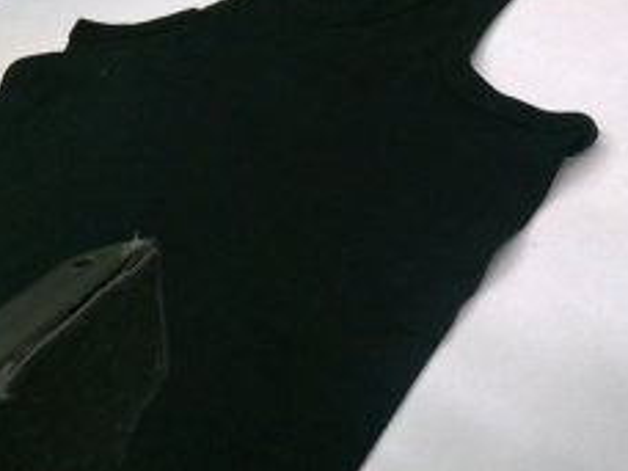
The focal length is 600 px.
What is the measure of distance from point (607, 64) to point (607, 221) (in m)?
0.11

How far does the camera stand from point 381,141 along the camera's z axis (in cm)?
27.6

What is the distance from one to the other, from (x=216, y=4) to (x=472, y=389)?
0.36m

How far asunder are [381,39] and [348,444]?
241 millimetres

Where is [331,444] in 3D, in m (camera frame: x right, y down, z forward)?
(0.006, 0.062, 0.182)

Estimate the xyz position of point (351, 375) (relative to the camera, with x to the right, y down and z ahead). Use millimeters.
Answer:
(13, 45, 194)

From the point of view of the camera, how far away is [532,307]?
0.20 metres

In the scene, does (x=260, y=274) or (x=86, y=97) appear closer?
(x=260, y=274)

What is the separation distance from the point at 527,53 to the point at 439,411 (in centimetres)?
20.4

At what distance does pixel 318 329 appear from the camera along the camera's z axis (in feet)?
0.69

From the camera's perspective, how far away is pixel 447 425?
0.579ft

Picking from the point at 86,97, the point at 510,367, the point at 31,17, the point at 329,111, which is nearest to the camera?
the point at 510,367

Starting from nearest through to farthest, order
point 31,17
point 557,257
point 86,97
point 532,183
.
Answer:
point 557,257, point 532,183, point 86,97, point 31,17

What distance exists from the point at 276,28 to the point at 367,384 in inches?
10.73

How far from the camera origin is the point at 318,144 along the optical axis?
0.945 feet

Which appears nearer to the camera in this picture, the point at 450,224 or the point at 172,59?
the point at 450,224

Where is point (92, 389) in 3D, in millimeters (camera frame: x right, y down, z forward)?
(-25, 18, 74)

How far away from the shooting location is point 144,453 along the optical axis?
19.9 cm

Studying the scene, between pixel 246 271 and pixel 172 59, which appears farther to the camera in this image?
pixel 172 59

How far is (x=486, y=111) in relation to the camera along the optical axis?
0.27m

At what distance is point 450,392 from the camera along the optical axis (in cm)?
18.3

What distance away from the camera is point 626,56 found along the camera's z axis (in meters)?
0.27

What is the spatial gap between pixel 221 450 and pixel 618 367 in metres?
0.12
